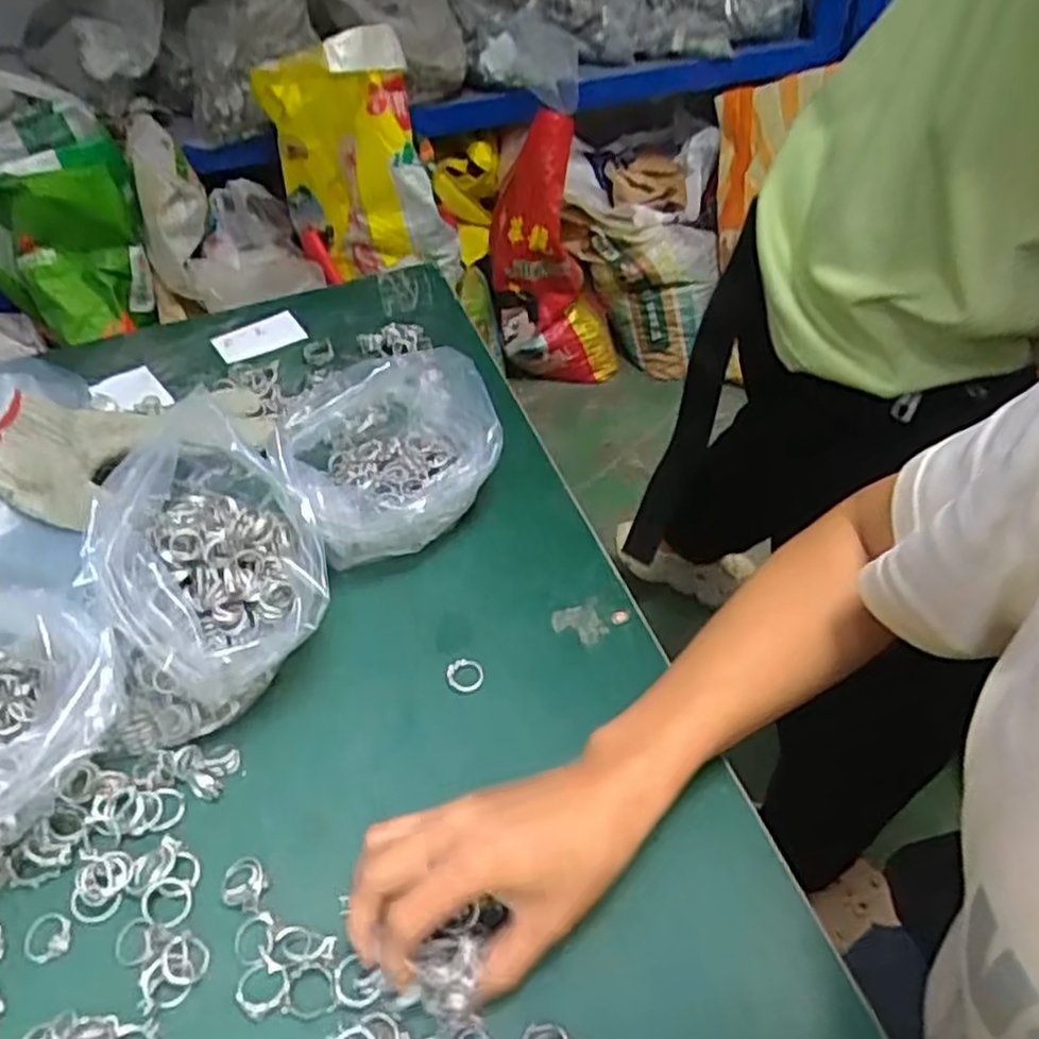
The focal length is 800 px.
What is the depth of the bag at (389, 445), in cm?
53.8
